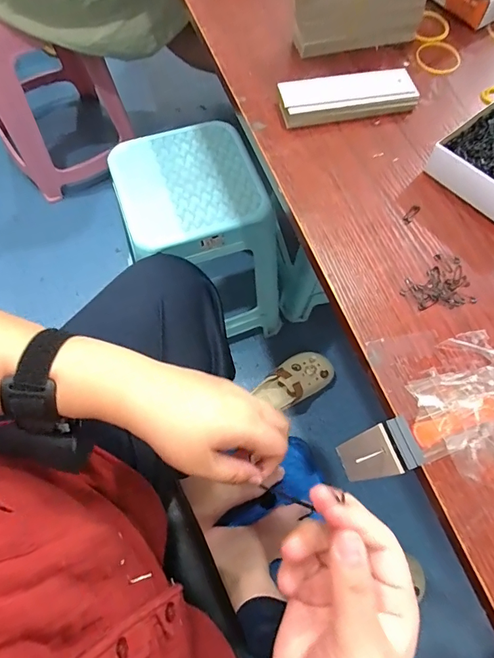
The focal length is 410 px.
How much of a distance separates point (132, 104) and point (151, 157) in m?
0.887

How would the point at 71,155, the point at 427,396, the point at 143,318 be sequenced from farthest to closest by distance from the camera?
the point at 71,155 → the point at 143,318 → the point at 427,396

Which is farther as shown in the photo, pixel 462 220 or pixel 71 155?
pixel 71 155

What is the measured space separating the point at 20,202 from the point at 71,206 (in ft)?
0.705

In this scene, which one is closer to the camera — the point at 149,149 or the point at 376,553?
the point at 376,553

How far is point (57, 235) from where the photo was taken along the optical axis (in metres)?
1.309

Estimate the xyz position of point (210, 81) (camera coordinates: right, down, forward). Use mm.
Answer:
(-126, -853, 1409)

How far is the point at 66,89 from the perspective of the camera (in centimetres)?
144.5

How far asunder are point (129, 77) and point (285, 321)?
99.4 centimetres

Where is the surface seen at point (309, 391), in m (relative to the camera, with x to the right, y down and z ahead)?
(0.155, 0.154, 1.012)

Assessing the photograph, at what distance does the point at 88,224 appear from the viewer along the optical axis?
4.170 feet

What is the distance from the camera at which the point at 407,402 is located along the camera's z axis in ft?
0.910

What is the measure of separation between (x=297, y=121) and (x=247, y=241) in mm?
342

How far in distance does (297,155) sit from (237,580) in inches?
22.11

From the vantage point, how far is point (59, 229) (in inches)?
51.45

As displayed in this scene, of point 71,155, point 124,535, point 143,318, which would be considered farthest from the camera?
point 71,155

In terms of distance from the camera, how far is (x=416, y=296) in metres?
0.314

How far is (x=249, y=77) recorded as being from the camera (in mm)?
412

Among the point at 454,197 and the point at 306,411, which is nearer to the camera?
the point at 454,197

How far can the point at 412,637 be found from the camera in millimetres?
209

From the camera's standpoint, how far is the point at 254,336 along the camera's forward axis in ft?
3.634

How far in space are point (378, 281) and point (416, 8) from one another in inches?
11.96

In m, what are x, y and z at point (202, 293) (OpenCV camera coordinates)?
(-0.048, -0.038, 0.438)
